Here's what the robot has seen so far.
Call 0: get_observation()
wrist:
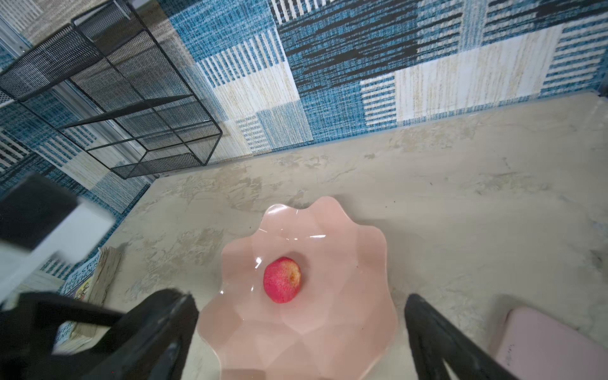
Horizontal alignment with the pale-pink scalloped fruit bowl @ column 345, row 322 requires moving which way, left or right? right
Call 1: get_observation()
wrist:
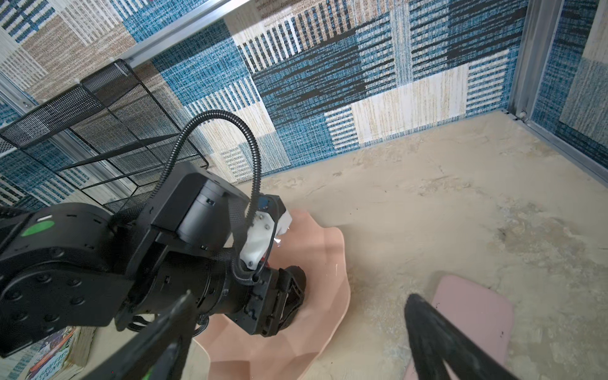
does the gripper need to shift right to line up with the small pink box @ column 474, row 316 yes
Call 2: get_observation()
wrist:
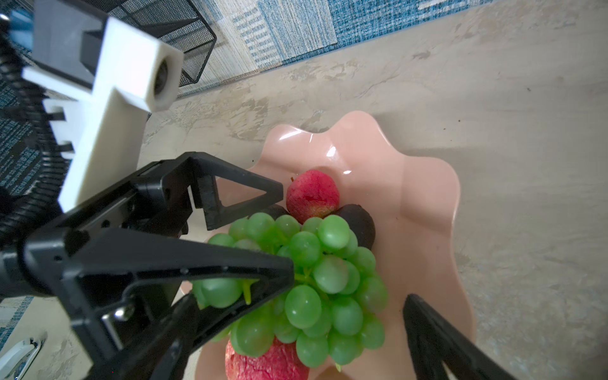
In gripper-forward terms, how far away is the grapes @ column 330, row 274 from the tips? 0.023 metres
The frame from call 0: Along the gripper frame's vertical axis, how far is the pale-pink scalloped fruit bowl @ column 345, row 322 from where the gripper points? 0.168 metres down
